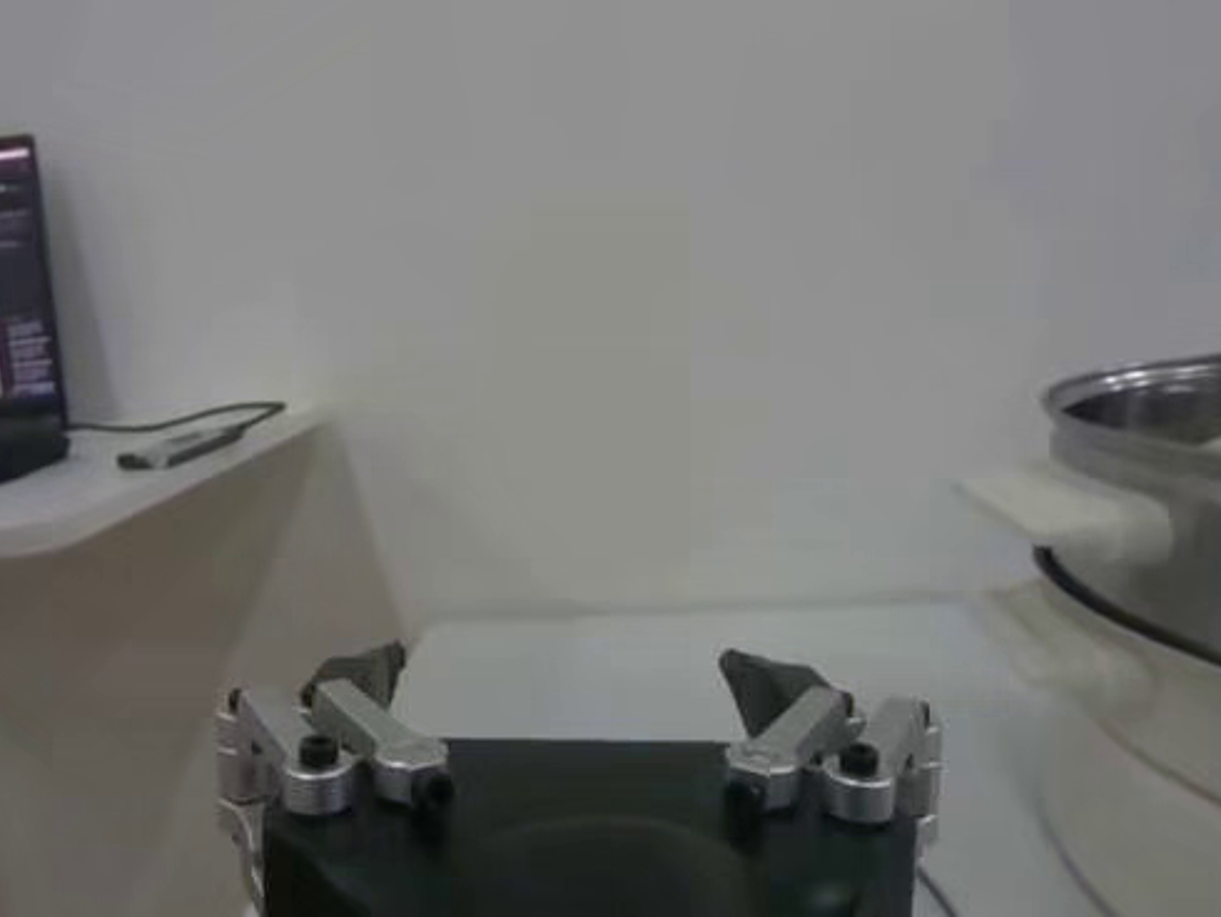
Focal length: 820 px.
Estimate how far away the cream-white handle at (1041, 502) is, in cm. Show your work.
Physical size ~ 8.1 cm
Endpoints: (970, 478), (1170, 547)
Apparent size = sqrt((1170 - 970)**2 + (547 - 478)**2) = 212 px
Distance = focal length * physical size / apparent size = 820 * 8.1 / 212 = 31.3 cm
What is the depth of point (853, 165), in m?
0.628
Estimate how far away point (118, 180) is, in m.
0.725
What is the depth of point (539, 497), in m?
0.721
